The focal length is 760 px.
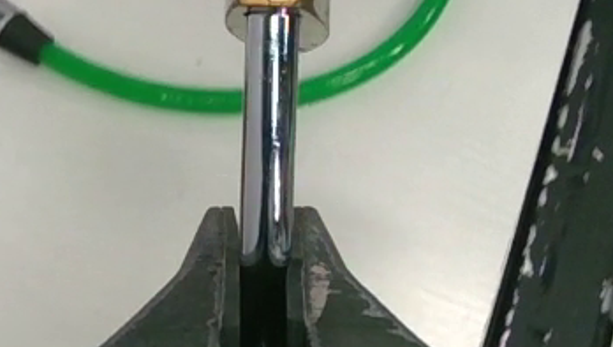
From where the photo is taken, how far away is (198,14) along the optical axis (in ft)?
1.265

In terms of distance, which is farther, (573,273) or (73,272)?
(573,273)

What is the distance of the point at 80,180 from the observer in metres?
0.348

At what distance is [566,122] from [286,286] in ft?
1.044

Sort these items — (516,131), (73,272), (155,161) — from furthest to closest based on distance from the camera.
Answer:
(516,131), (155,161), (73,272)

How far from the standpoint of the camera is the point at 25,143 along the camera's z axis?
351 millimetres

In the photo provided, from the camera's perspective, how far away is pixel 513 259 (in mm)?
362

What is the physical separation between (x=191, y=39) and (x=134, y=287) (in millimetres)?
127

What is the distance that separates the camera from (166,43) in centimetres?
37.8

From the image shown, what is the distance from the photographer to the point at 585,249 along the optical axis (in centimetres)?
36.5

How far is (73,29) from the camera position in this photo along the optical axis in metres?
0.374

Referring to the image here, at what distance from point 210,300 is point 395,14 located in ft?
1.067

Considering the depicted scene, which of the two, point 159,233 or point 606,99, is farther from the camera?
point 606,99

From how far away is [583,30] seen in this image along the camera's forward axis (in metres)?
0.409

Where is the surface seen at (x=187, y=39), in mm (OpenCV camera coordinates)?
(-61, -68, 380)

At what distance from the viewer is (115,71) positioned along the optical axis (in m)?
0.361

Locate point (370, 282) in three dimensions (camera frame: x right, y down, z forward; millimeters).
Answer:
(28, 49, 349)

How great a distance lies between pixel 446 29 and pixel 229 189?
14.5 cm

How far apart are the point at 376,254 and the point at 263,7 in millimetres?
262

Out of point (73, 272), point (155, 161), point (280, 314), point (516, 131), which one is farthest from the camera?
point (516, 131)

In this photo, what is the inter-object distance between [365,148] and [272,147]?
0.263 m

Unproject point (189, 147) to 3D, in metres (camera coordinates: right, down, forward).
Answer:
(-0.056, -0.013, 0.360)

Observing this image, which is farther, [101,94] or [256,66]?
[101,94]
